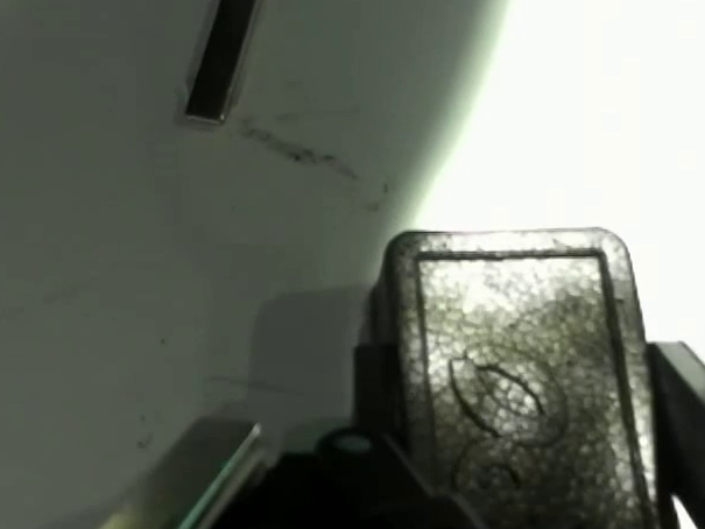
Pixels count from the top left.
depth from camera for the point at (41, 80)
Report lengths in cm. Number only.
21.9
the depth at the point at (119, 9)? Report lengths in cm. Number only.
22.7
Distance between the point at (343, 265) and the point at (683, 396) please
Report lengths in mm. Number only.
82
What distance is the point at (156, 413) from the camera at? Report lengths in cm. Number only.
18.7
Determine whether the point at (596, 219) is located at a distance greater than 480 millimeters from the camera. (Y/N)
N.
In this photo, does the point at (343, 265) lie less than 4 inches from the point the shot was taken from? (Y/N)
N.
